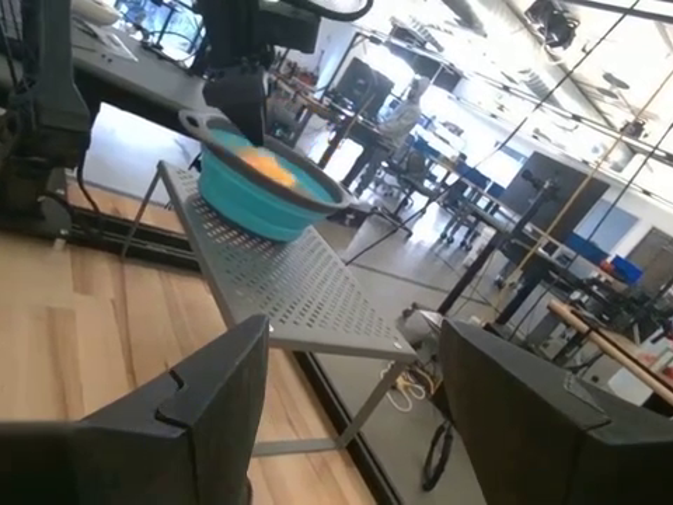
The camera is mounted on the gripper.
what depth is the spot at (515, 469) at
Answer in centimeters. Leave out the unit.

7

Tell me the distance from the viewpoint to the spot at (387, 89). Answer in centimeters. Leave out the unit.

438

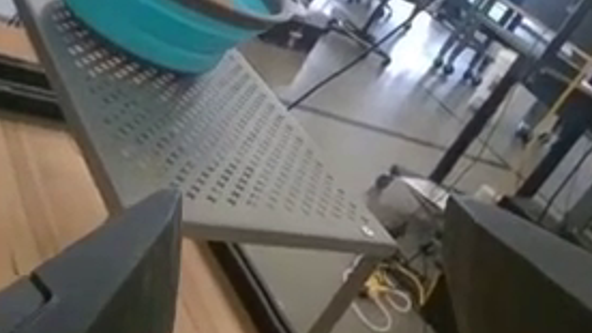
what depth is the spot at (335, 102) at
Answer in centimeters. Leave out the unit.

439

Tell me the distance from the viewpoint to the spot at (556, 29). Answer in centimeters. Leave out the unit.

296

